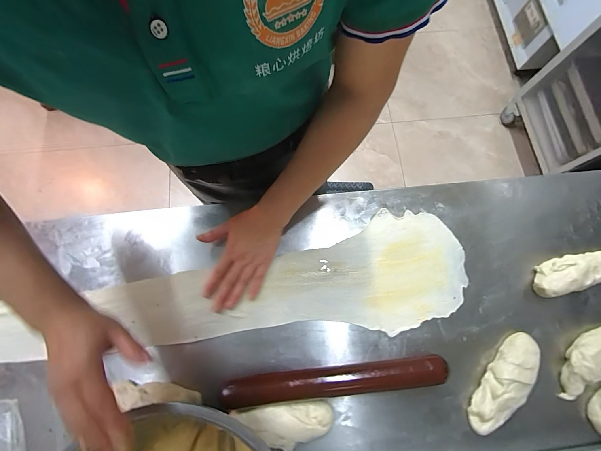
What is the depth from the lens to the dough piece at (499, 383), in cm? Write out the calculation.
Edges: (530, 336), (479, 435)
Physical span parallel to the image plane ~ 16.3 cm
Span in pixels = sqrt((530 - 479)**2 + (435 - 336)**2) = 111 px
Focal length ~ 270 px
Distance = focal length * physical span / span in pixels = 270 * 16.3 / 111 = 39.6 cm
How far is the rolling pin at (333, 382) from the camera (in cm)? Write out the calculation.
Edges: (220, 394), (448, 367)
Physical span parallel to the image plane ~ 32.9 cm
Span in pixels = sqrt((448 - 220)**2 + (394 - 367)**2) = 230 px
Distance = focal length * physical span / span in pixels = 270 * 32.9 / 230 = 38.6 cm
